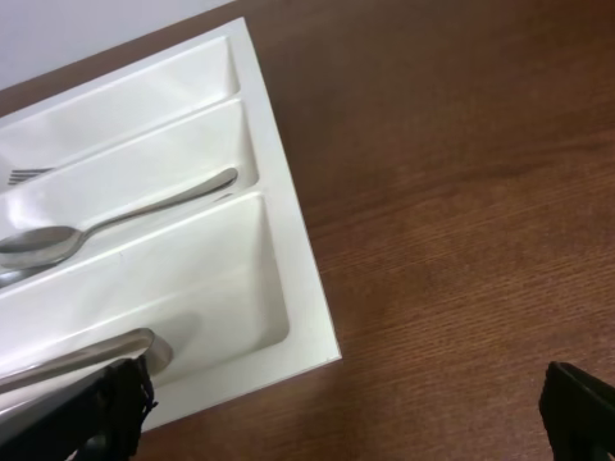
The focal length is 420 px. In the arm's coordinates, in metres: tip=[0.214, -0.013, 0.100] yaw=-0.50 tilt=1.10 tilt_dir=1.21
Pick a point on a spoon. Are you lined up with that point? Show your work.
Spoon: pixel (40, 247)
Spot straight below the gripper: (403, 459)
Error right in the picture ≈ -0.256 m
Error up in the picture ≈ 0.144 m
Picture right, in the arm's axes = (cos(yaw), sin(yaw)) = (cos(-0.50), sin(-0.50)) = (0.878, -0.479)
Picture up, in the arm's axes = (-sin(yaw), cos(yaw)) = (0.479, 0.878)
Move = error right × picture right + error up × picture up = -0.256 × (0.878, -0.479) + 0.144 × (0.479, 0.878) = (-0.156, 0.249) m
New position = tip + move = (0.214, -0.013) + (-0.156, 0.249) = (0.058, 0.236) m
Length of the move = √((-0.156)² + 0.249²) = 0.294 m
Lined up (within 0.02 m)? 0.294 ≥ 0.02, so no
